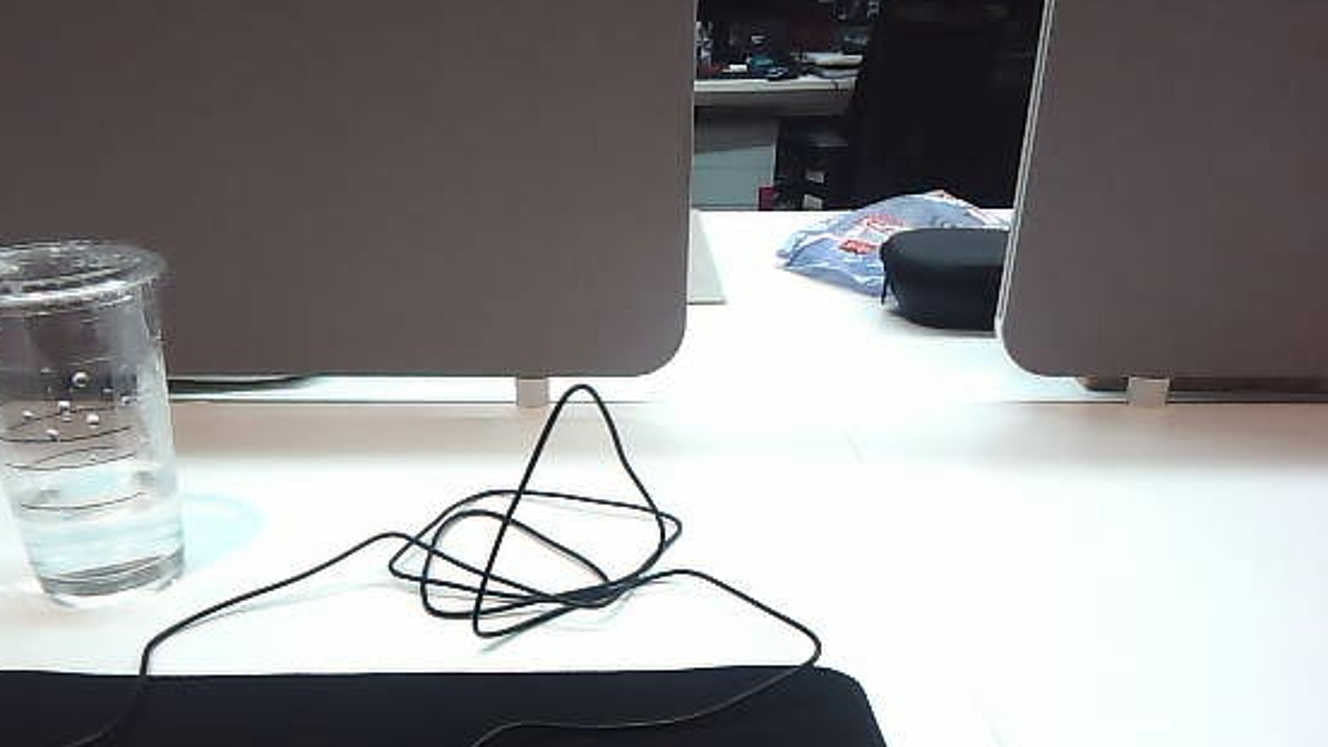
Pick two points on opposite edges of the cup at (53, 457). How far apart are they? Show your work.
Physical span: about 15.6 cm
Endpoints: (38, 244), (64, 599)
Span in pixels = sqrt((64 - 38)^2 + (599 - 244)^2) = 356 px
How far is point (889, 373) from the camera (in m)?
0.784
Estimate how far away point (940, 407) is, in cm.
71.9
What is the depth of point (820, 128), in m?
3.471
